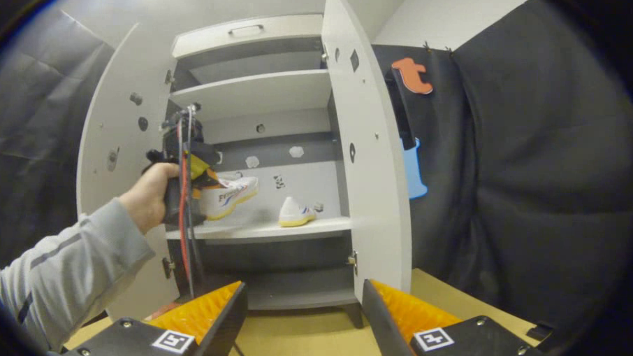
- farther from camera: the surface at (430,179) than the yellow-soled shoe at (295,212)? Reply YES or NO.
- YES
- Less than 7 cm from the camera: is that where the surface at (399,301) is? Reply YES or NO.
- NO
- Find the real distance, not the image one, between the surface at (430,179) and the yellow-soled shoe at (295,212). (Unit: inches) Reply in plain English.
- A string stretched from the surface at (430,179) to the yellow-soled shoe at (295,212) would measure 28.7 in.
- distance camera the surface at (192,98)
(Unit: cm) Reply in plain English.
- Looking through the camera, the surface at (192,98) is about 58.0 cm away.
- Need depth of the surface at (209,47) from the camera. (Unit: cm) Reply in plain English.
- From where the picture was taken, the surface at (209,47) is about 55.2 cm away.
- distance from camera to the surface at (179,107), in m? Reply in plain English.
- The depth of the surface at (179,107) is 0.601 m.
